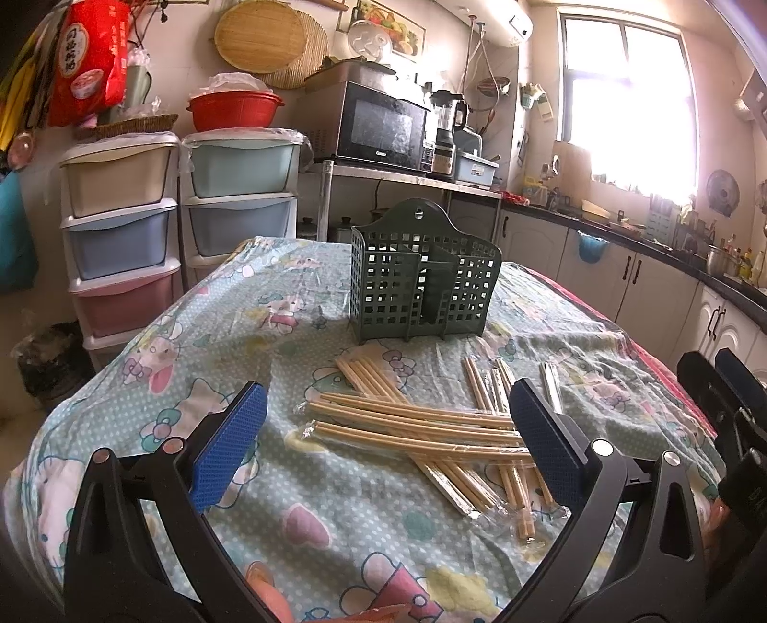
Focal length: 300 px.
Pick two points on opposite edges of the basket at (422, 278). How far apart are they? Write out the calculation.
Real size ≈ 17.5 cm
Opposite edges: (420, 198), (429, 335)
Size in pixels = √((429 - 420)² + (335 - 198)²) = 137 px
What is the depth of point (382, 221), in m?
0.361
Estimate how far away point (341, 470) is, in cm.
17.5
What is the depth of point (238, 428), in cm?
8.4
